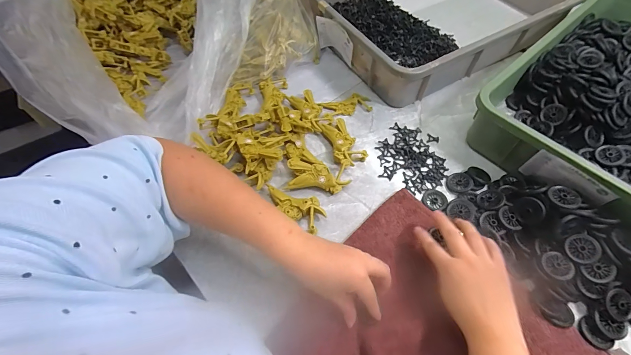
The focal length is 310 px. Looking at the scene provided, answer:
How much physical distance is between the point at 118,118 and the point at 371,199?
444mm

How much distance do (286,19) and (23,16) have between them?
47.0 centimetres

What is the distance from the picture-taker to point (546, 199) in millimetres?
433

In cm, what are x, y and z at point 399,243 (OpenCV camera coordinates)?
(12.1, 9.5, 44.8)

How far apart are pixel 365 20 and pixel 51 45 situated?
0.62 meters

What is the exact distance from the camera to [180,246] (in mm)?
442

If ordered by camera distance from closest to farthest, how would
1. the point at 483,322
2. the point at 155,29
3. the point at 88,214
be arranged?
the point at 88,214 → the point at 483,322 → the point at 155,29

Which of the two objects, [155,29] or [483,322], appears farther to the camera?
[155,29]

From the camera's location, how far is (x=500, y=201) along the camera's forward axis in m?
0.46

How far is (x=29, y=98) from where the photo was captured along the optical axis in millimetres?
496

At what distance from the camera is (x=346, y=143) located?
52.7 centimetres

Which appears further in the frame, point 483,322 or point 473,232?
point 473,232

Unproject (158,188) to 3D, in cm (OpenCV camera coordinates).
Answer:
(-16.8, 1.2, 33.4)

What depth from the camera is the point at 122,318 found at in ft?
0.76

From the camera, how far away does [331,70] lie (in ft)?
2.20

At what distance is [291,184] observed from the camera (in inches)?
19.04

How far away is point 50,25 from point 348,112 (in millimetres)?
572

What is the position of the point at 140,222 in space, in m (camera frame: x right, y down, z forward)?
(-0.174, 0.045, 0.309)

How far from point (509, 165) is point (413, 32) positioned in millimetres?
383

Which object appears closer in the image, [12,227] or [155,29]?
[12,227]

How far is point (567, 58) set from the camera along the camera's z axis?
58.7 centimetres

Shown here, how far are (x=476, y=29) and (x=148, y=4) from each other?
748 millimetres

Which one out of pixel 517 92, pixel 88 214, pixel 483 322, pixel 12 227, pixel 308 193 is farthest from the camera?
pixel 517 92
